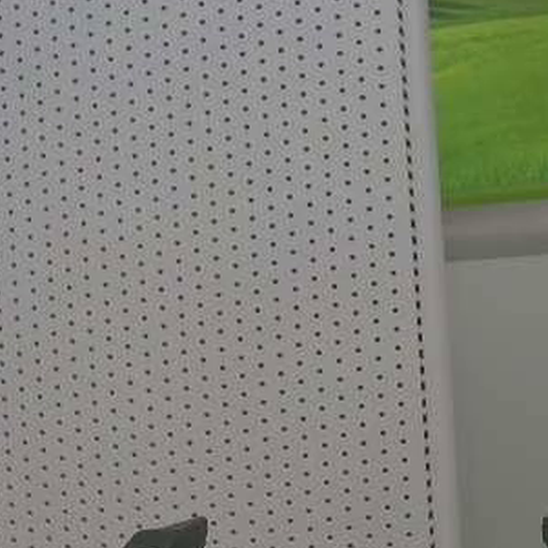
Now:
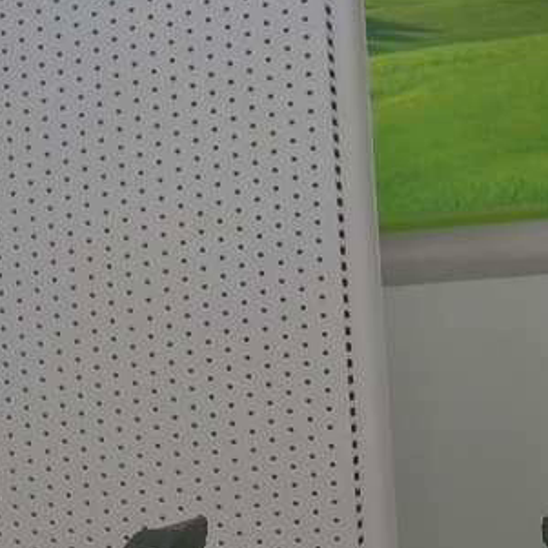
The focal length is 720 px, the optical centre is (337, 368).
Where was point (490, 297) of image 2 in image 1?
[531, 274]
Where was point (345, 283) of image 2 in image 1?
[414, 240]
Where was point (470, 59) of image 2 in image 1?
[511, 35]
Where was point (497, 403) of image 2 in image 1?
[538, 380]
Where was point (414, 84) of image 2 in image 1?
[454, 61]
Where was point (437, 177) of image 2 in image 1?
[478, 154]
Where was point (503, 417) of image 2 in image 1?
[544, 395]
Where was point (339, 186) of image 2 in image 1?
[409, 143]
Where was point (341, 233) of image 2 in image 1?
[411, 191]
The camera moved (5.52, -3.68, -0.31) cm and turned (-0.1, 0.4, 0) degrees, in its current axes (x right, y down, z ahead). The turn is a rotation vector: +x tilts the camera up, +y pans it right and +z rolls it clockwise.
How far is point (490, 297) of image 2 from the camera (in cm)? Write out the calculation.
In image 1: (531, 274)
Lens distortion: small
With the camera's turn undone = (531, 274) rotated by (0.1, -0.4, 0) degrees = (526, 273)
Parallax in x = 526 - 490 = 36 px
Pixels from centre = 526 - 337 = 189 px
Depth = (focal length × move right - pixels from centre × move ahead) / parallax = (720 × 5.52 - 189 × (-0.31)) / 36 = (3974.4 - (-58.59)) / 36 = 4032.99 / 36 = 112.0 cm
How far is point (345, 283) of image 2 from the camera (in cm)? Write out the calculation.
In image 1: (414, 240)
Lens distortion: small
With the camera's turn undone = (414, 240) rotated by (0.1, -0.4, 0) degrees = (409, 239)
Parallax in x = 409 - 345 = 64 px
Pixels from centre = 409 - 337 = 72 px
Depth = (focal length × move right - pixels from centre × move ahead) / parallax = (720 × 5.52 - 72 × (-0.31)) / 64 = (3974.4 - (-22.32)) / 64 = 3996.72 / 64 = 62.4 cm
